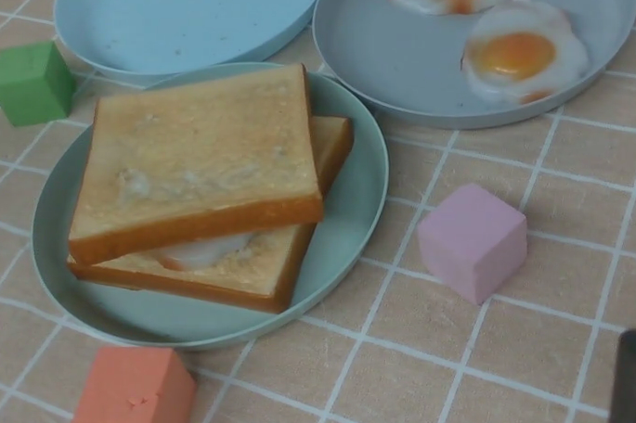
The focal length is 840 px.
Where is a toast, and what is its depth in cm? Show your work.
Location: (200, 173)
Opposite edges: (82, 183), (311, 143)
Apparent size = sqrt((311 - 82)^2 + (183 - 143)^2) = 232 px
True size: about 11.4 cm
Distance from the camera = focal length * true size / apparent size = 840 * 11.4 / 232 = 41.3 cm
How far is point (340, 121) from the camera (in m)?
0.445
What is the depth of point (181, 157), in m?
0.415
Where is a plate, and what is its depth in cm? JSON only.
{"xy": [390, 50], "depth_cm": 50.3}
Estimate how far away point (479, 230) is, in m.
0.368
